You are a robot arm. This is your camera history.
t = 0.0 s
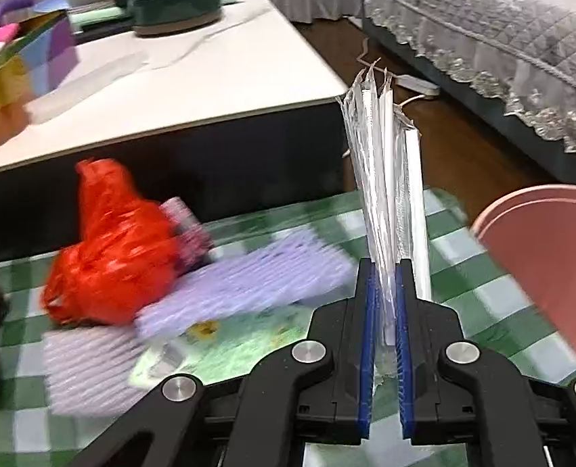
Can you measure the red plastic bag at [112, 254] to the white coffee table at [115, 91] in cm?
20.3 centimeters or so.
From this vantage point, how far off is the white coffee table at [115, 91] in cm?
I'd estimate 36.5 centimeters.
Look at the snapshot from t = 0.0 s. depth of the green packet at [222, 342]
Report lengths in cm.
Approximately 24.7 centimeters.
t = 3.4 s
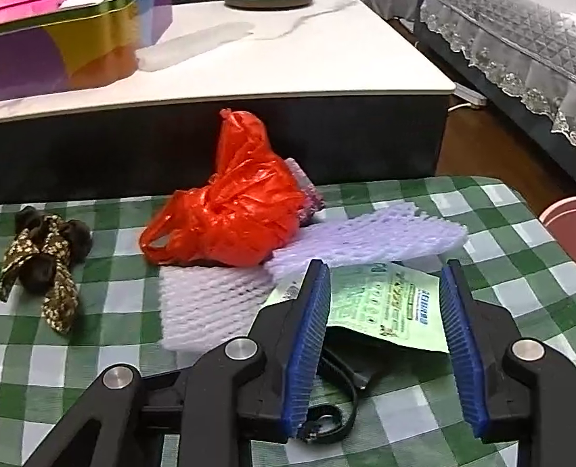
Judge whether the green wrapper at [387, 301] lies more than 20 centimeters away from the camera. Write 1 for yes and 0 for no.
1
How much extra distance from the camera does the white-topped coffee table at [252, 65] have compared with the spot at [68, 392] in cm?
Around 12.7 centimeters deeper.
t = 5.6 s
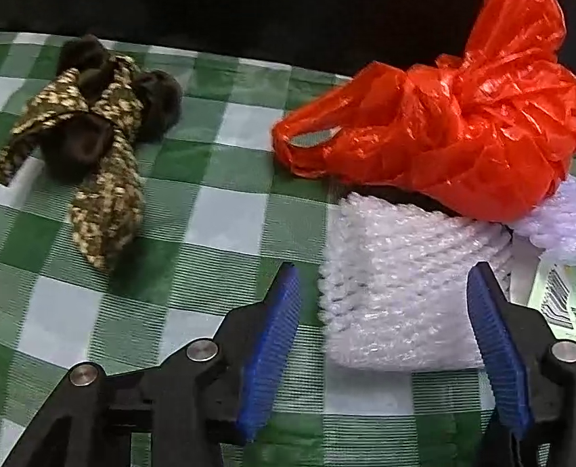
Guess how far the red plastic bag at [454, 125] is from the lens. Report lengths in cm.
Somewhere near 12.8 centimeters.
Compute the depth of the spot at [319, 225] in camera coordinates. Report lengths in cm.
17.7 centimeters or so.
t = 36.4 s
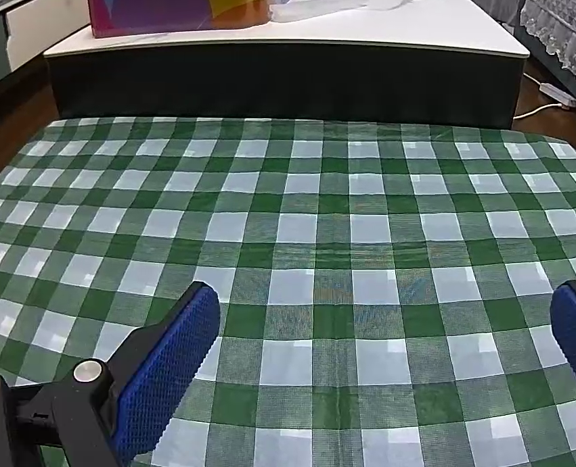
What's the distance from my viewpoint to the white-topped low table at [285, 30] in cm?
The depth is 41.1 centimeters.
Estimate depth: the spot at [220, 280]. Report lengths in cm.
That's 29.9 centimeters.
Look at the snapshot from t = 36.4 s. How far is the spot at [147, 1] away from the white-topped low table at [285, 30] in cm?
Estimated: 17.6 centimeters.
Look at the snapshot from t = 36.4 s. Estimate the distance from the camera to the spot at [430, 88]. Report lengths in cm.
The depth is 39.7 centimeters.
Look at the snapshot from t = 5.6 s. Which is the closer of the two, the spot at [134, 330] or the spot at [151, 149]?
The spot at [134, 330] is closest.
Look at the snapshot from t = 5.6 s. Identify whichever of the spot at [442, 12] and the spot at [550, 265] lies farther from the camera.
The more distant is the spot at [442, 12].
